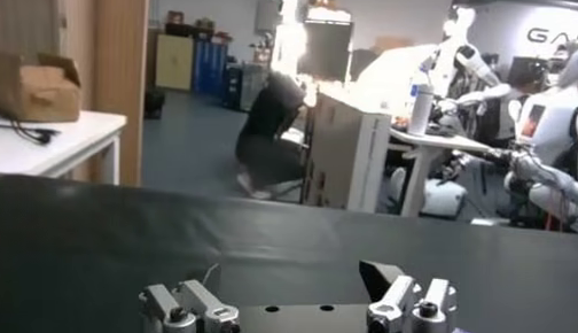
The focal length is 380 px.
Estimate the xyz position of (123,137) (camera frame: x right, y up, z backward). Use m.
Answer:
(-0.908, 0.159, -2.040)

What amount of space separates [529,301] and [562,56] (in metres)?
1.88

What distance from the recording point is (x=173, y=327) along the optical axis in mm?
142

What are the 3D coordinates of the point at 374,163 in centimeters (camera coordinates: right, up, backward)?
(31.0, 0.9, -138.4)

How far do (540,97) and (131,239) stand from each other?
2.18 m

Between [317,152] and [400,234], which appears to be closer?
[400,234]

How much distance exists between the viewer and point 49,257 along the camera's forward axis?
39.3cm

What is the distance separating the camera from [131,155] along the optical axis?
204.6 centimetres

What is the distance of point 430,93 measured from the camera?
4.753ft

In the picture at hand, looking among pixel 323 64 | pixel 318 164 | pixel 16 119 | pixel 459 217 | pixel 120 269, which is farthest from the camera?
pixel 459 217

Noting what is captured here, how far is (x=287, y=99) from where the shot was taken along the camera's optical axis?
2660mm

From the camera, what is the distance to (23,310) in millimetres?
316

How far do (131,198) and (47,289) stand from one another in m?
0.23

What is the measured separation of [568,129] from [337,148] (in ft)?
3.75

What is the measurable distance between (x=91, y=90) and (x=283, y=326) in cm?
232.1

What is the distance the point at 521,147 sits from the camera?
1737 millimetres

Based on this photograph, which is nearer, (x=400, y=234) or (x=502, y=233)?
(x=400, y=234)

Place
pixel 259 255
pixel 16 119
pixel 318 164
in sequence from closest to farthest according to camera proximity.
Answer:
pixel 259 255, pixel 16 119, pixel 318 164

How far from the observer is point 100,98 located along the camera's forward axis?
2152mm

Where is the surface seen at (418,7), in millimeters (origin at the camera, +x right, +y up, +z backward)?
(2226, 2733, -6667)

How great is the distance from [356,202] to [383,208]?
1.64 m

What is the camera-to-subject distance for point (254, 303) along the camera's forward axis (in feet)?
1.22

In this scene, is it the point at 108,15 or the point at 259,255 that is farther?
the point at 108,15
